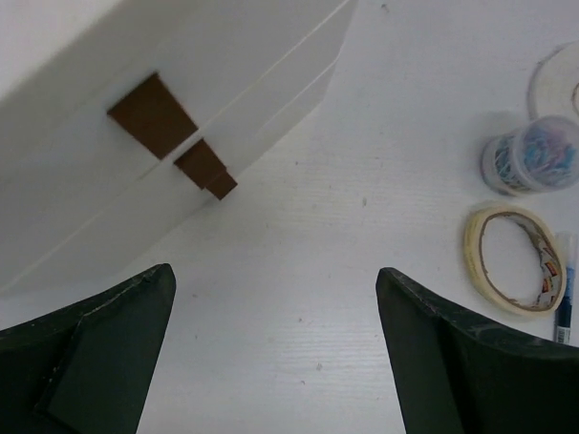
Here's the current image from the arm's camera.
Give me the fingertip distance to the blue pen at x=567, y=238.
about 32.6 centimeters
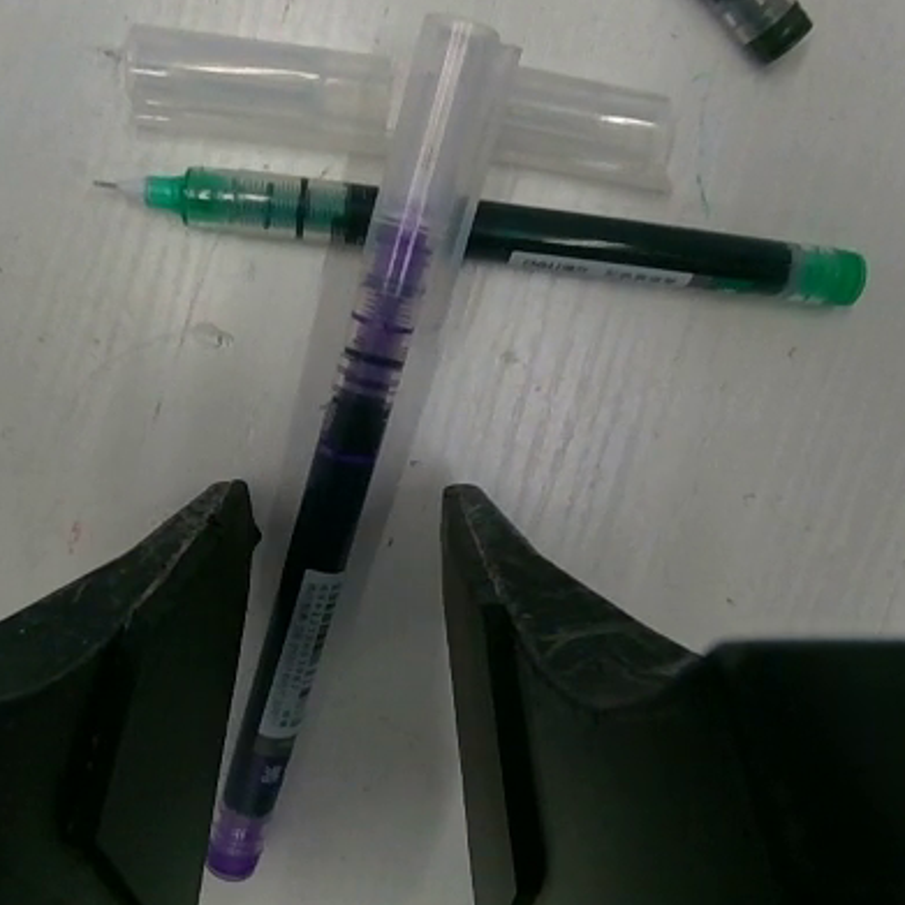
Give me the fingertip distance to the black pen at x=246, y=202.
about 5.1 centimeters
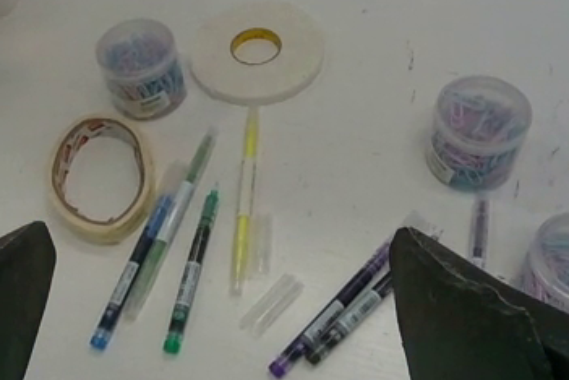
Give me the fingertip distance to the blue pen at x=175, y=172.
about 31.8 centimeters
